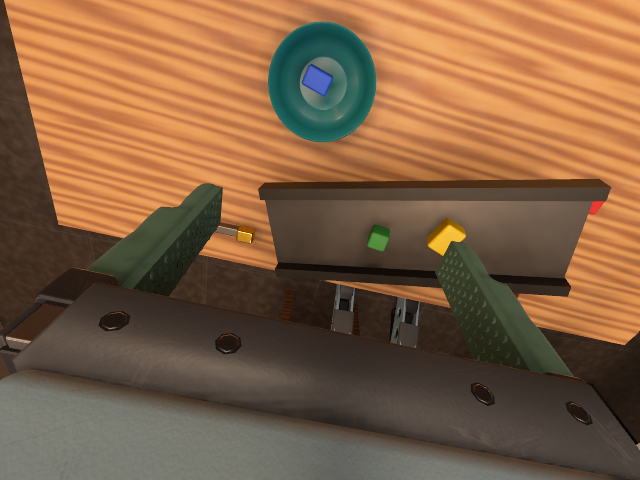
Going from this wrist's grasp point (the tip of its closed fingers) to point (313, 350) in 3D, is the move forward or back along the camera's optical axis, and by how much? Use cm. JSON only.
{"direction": "back", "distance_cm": 9.2}

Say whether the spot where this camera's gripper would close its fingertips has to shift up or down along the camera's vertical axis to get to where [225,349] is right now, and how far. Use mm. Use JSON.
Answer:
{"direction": "down", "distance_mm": 24}

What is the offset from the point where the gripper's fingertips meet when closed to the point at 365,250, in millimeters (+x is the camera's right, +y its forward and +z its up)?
(67, 359, -21)

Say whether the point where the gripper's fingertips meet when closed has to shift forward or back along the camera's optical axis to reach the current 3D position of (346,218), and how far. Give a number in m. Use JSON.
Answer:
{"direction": "forward", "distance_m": 0.336}

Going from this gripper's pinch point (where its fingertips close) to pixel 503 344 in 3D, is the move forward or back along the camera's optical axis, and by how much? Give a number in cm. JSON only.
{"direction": "back", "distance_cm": 5.1}

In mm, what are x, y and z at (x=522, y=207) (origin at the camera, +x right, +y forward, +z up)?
(272, 418, 44)

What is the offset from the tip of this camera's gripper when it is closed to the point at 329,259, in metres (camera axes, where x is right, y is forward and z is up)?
(0.009, 0.385, -0.038)

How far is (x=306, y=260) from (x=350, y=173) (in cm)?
17.0

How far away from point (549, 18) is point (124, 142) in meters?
0.660

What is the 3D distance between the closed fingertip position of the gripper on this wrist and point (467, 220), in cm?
35.7

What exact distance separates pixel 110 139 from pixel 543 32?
0.676m

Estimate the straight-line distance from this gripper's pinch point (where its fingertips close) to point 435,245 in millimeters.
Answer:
336

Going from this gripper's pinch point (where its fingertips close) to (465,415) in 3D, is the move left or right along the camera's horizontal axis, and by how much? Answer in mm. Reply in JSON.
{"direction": "right", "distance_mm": 19}

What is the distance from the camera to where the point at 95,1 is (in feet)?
1.410

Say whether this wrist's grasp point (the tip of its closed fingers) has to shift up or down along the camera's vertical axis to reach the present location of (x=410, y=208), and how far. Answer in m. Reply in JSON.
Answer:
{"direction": "up", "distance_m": 0.042}

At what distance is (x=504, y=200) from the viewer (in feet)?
1.311

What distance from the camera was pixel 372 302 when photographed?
5.626 feet

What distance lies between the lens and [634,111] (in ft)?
1.524

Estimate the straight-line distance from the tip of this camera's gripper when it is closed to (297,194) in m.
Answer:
0.320

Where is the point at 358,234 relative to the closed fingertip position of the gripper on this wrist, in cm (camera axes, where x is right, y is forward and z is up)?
(5.4, 34.6, 0.5)
